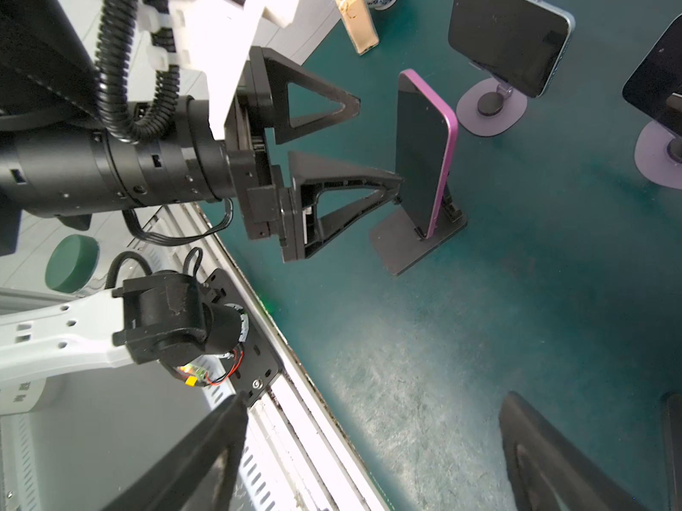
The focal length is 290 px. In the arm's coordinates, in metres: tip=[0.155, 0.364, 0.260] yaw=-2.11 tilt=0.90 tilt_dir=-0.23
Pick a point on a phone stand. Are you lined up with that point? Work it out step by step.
Phone stand: pixel (491, 108)
Where the gripper would land if lowered straight down: (453, 380)
Gap right in the picture ≈ 0.083 m
Gap up in the picture ≈ 0.309 m
Picture right, in the arm's axes = (cos(yaw), sin(yaw)) = (cos(-2.11), sin(-2.11)) = (-0.513, -0.858)
Picture up, in the arm's axes = (-sin(yaw), cos(yaw)) = (0.858, -0.513)
Move = gap right × picture right + gap up × picture up = 0.083 × (-0.513, -0.858) + 0.309 × (0.858, -0.513) = (0.223, -0.230) m
Target = tip + move = (0.155, 0.364) + (0.223, -0.230) = (0.378, 0.134) m
Length of the move = √(0.223² + (-0.230)²) = 0.320 m
Lined up (within 0.02 m)? 0.320 ≥ 0.02, so no
